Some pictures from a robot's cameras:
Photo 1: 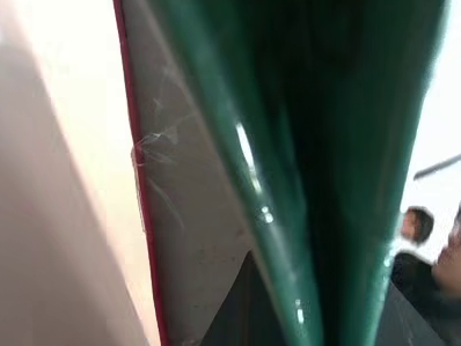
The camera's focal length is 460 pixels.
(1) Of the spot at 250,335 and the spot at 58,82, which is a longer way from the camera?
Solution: It's the spot at 58,82.
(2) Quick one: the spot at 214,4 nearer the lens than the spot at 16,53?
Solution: yep
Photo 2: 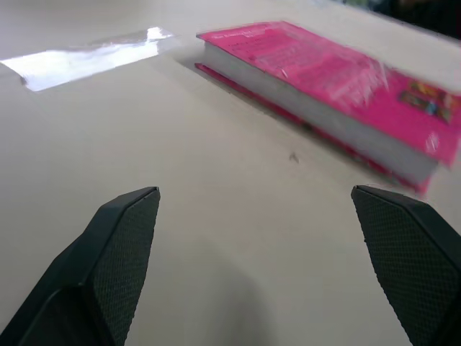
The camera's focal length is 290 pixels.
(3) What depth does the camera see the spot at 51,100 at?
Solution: Maybe 185 mm.
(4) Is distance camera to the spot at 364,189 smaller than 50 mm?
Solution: nope
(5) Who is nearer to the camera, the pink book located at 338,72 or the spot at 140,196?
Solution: The spot at 140,196 is in front.
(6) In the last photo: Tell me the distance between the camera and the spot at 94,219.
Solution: 71 mm, roughly.
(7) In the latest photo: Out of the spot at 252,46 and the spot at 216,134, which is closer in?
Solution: The spot at 216,134.
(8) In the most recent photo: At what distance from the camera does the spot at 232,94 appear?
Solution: The depth is 235 mm.
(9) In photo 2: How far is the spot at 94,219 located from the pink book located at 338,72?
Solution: Around 226 mm, point to point.
